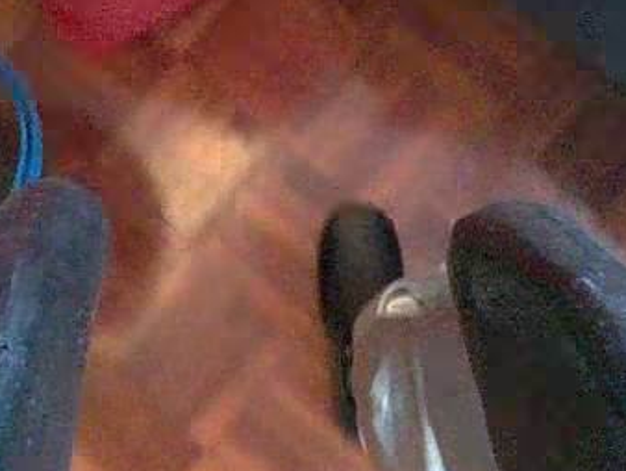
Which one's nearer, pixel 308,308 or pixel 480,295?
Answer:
Between pixel 308,308 and pixel 480,295, the one closer to the camera is pixel 480,295.
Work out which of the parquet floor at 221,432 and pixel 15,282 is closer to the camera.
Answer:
Of the parquet floor at 221,432 and pixel 15,282, the lower depth value goes to pixel 15,282.
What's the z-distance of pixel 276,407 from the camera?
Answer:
Relative to the camera, pixel 276,407 sits at a depth of 64.0 cm.
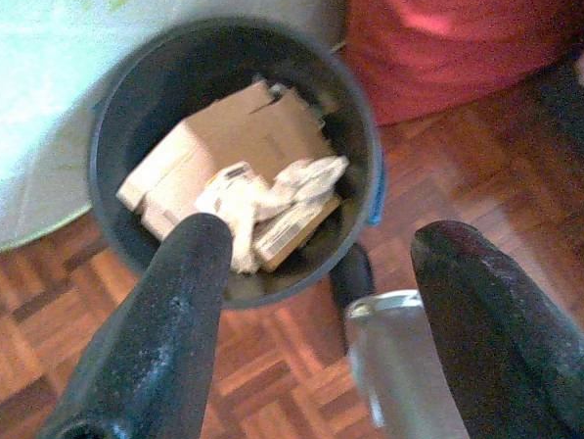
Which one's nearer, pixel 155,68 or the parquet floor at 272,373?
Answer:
Between pixel 155,68 and the parquet floor at 272,373, the one closer to the camera is pixel 155,68.
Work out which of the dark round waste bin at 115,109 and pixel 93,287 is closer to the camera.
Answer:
Of the dark round waste bin at 115,109 and pixel 93,287, the lower depth value goes to the dark round waste bin at 115,109.
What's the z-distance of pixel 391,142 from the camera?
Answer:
Relative to the camera, pixel 391,142 sits at a depth of 66.3 cm.
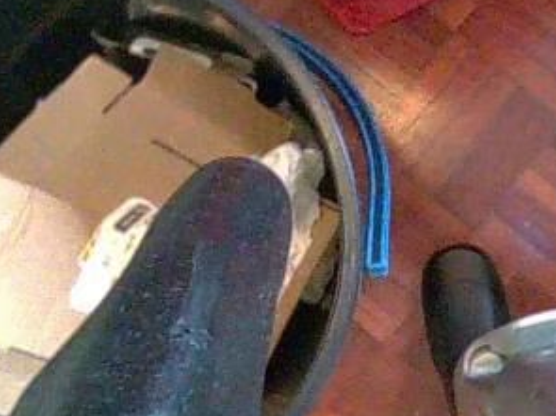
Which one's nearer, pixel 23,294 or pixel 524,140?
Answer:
Between pixel 23,294 and pixel 524,140, the one closer to the camera is pixel 23,294.
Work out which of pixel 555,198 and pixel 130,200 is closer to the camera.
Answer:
Of pixel 555,198 and pixel 130,200, the lower depth value goes to pixel 130,200.
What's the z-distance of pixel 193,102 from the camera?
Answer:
Relative to the camera, pixel 193,102 sits at a depth of 46.3 cm.
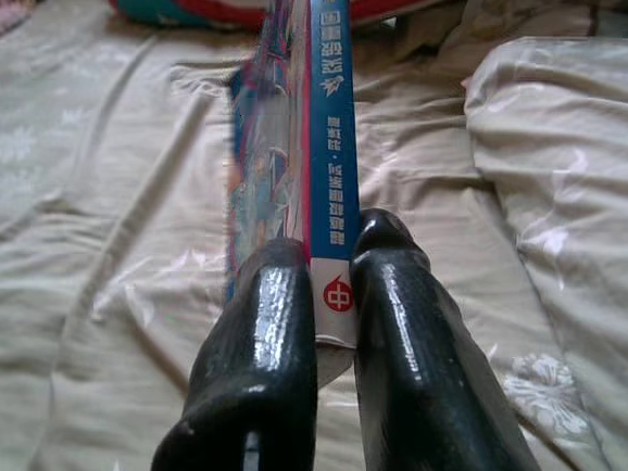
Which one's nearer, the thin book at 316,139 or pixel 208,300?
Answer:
Between the thin book at 316,139 and pixel 208,300, the one closer to the camera is the thin book at 316,139.
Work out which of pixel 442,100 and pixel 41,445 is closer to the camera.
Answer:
Of pixel 442,100 and pixel 41,445, the lower depth value goes to pixel 41,445.
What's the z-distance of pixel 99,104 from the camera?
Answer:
Relative to the camera, pixel 99,104 sits at a depth of 67.4 cm.
